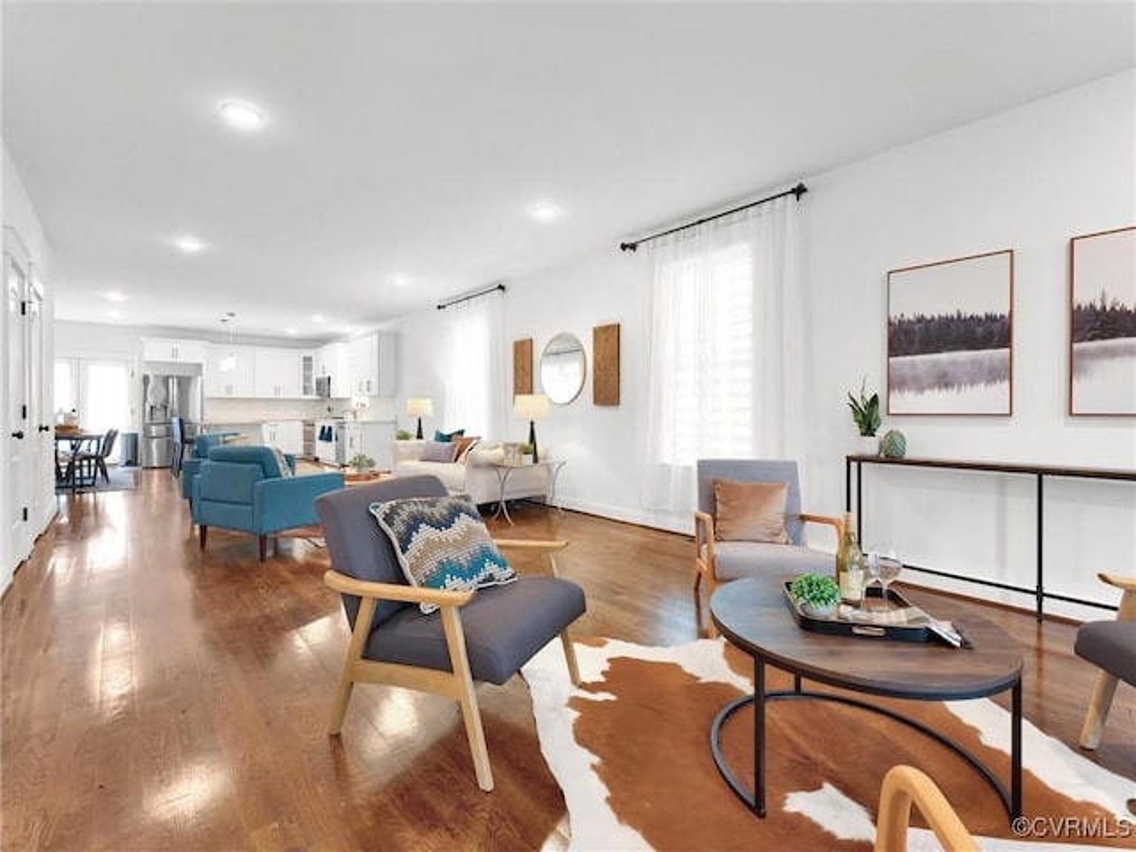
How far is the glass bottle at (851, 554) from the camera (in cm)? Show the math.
Opposite edges: (847, 512), (853, 606)
Actual span: about 32.1 cm
Span in pixels = sqrt((853 - 847)^2 + (606 - 512)^2) = 94 px
Focal length: about 540 px
Distance = focal length * actual span / span in pixels = 540 * 32.1 / 94 = 184.4 cm
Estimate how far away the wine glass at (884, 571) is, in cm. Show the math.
Opposite edges: (868, 552), (889, 597)
Actual span: about 16.5 cm
Span in pixels = sqrt((889 - 868)^2 + (597 - 552)^2) = 50 px
Distance = focal length * actual span / span in pixels = 540 * 16.5 / 50 = 178.2 cm
